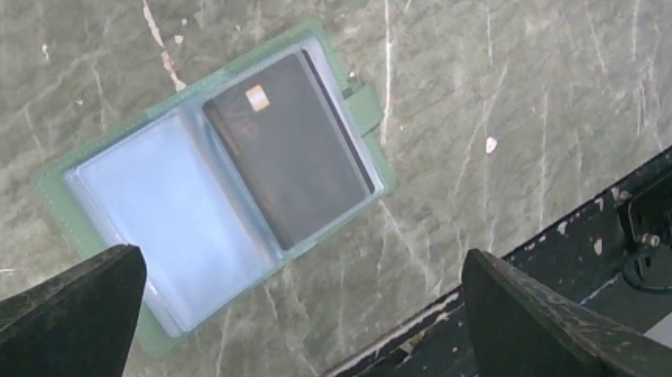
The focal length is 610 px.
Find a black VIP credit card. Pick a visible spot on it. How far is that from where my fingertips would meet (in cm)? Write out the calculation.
Where the fingertips would meet: pixel (331, 265), depth ≈ 14.9 cm
Black VIP credit card: pixel (284, 136), depth ≈ 30.4 cm
Ahead = object depth - fingertip depth = 30.4 - 14.9 = 15.5 cm
Right of the fingertips ≈ -2.2 cm
Down from the fingertips ≈ -4.4 cm
Distance = sqrt(ahead^2 + right^2 + down^2) = sqrt(15.5^2 + (-2.2)^2 + (-4.4)^2) = 16.3 cm
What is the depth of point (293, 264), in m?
0.326
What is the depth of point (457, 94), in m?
0.369
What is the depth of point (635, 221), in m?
0.448
